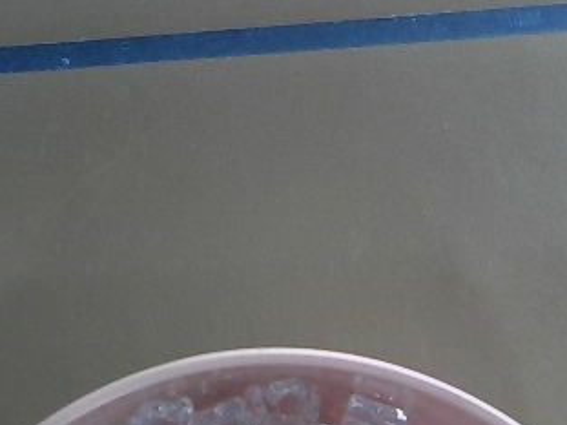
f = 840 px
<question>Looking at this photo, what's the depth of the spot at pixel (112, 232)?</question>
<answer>0.305 m.</answer>
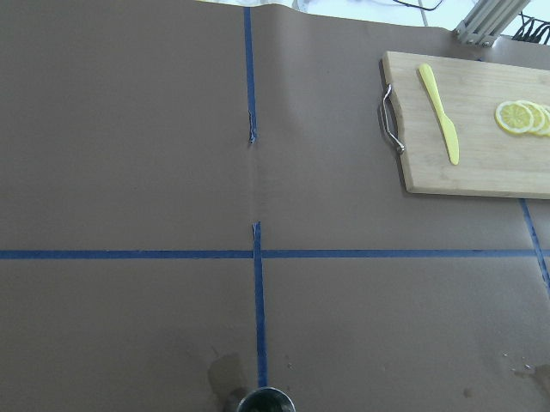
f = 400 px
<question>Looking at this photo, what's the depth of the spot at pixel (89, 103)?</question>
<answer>0.506 m.</answer>
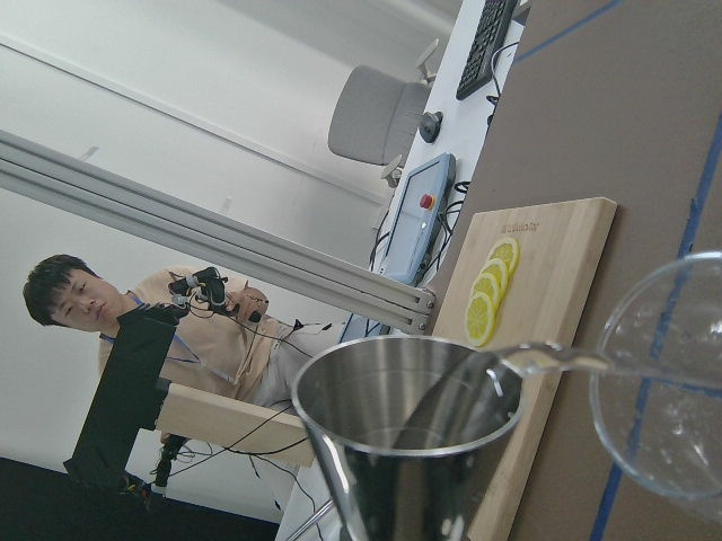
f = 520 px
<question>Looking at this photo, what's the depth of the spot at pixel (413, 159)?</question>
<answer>1.429 m.</answer>
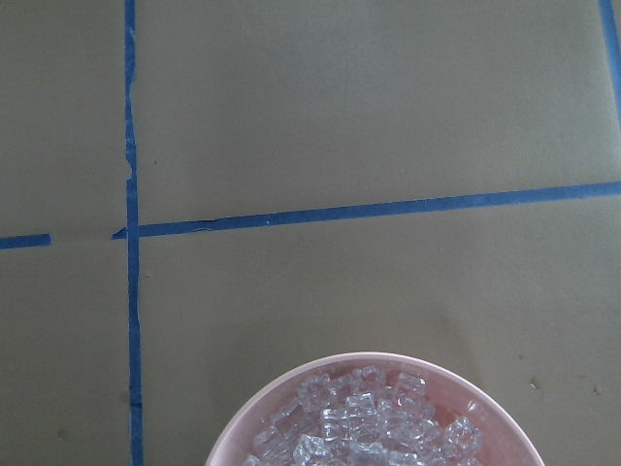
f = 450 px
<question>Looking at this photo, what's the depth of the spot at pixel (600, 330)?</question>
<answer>0.339 m.</answer>
